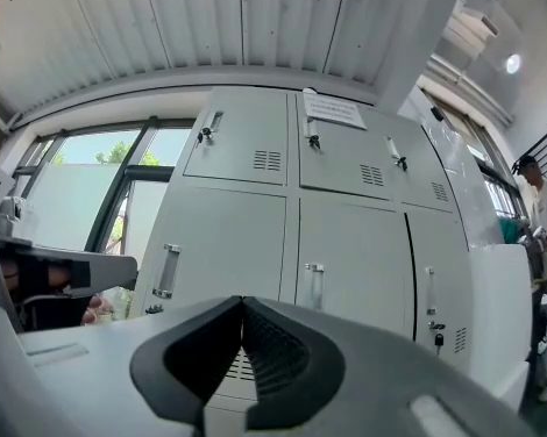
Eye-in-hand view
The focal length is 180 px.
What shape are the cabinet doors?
The cabinet doors are rectangular.
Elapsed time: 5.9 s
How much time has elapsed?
5.9 s
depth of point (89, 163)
115.6 centimeters
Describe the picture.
A wide-angle view from behind a black-tipped gripper shows a pale grey metal locker cabinet between windows, with a person at the right edge.
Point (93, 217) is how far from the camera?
98.3 centimeters
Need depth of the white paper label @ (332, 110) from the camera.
53.9 centimeters
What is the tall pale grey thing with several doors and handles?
A metal locker cabinet
